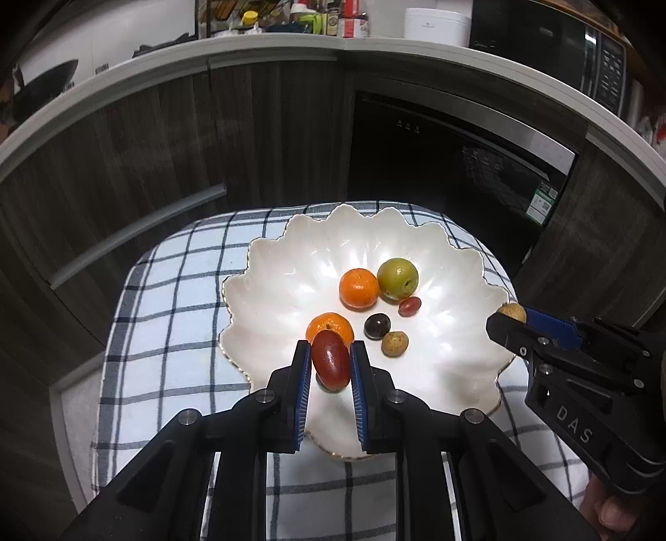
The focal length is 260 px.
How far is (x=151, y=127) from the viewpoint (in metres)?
0.37

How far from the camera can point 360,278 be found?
270 millimetres

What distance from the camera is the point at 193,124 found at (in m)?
0.43

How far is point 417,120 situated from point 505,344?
576 millimetres

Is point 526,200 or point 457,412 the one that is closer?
point 457,412

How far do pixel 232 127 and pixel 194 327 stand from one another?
497mm

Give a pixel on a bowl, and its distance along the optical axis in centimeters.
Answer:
(291, 266), 29.3 centimeters

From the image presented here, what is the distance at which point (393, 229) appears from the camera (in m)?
0.32

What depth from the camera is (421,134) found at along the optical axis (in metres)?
0.51

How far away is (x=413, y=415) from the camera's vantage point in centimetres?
6.8

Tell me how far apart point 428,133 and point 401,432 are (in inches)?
24.37

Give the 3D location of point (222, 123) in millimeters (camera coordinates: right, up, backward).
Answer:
(-253, 378, -478)

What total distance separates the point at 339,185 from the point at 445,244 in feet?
2.08

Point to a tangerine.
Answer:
(329, 327)

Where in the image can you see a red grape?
(331, 361)

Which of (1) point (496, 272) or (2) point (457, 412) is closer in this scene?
(2) point (457, 412)

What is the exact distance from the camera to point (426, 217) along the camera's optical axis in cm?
41.8

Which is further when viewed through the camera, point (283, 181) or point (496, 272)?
point (283, 181)

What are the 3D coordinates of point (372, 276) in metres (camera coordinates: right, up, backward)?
(0.046, 0.008, -0.275)

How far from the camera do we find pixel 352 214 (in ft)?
1.03
